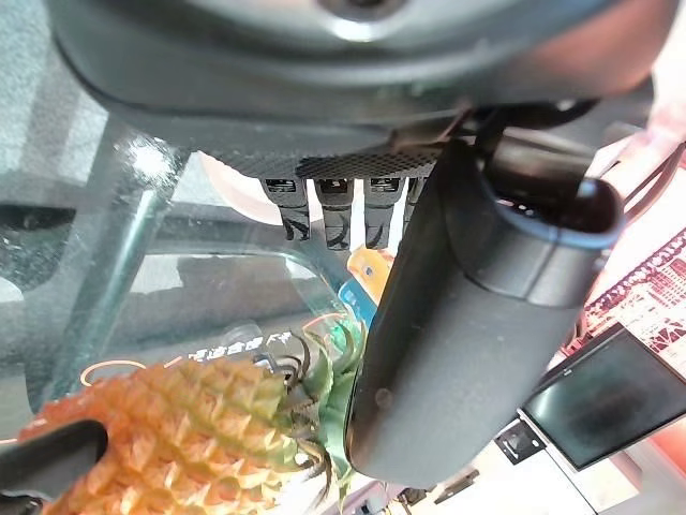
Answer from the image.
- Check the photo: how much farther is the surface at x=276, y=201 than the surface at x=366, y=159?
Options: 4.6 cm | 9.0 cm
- 4.6 cm
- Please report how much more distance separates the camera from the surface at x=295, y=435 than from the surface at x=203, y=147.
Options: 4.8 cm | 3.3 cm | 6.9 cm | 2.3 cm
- 6.9 cm
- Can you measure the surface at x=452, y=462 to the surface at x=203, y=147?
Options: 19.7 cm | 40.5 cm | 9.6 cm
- 9.6 cm
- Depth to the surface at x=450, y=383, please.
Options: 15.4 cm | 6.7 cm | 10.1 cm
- 6.7 cm
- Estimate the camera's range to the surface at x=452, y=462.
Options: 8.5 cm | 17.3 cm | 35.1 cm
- 8.5 cm
